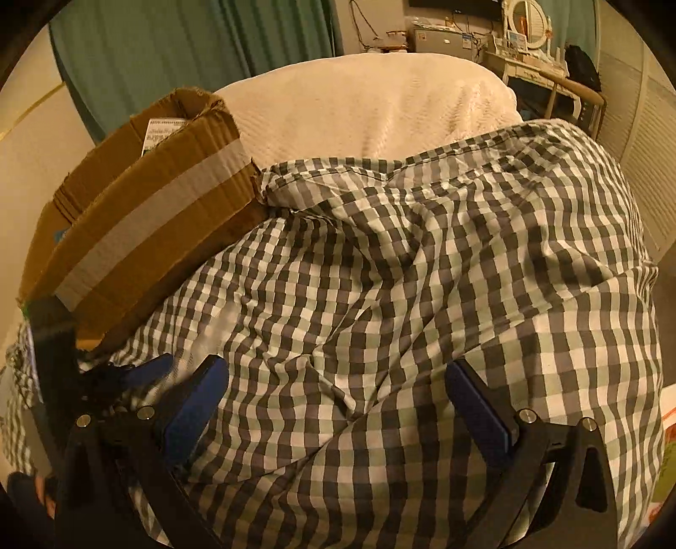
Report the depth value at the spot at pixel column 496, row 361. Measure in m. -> 0.098
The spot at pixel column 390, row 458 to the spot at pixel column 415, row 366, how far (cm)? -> 6.0
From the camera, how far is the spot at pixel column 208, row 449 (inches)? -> 5.9
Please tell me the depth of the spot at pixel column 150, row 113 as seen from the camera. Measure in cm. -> 23.7
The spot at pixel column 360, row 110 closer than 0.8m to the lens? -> Yes.
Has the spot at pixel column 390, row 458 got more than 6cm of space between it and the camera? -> Yes.
